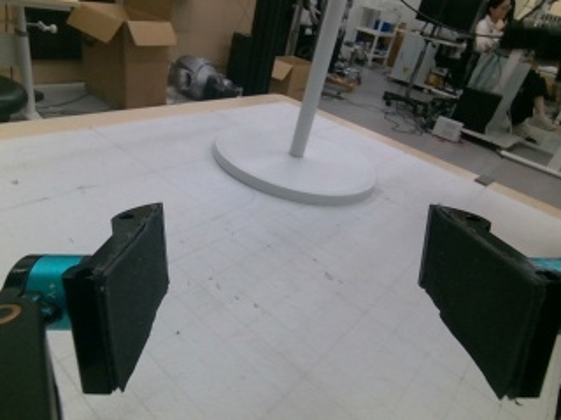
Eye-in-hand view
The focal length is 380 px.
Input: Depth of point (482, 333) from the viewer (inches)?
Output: 3.2
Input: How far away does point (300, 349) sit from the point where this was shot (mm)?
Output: 242
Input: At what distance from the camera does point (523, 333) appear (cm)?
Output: 7.0
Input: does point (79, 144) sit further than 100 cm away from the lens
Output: nope
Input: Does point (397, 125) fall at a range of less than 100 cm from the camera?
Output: nope
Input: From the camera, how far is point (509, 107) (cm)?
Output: 353.5
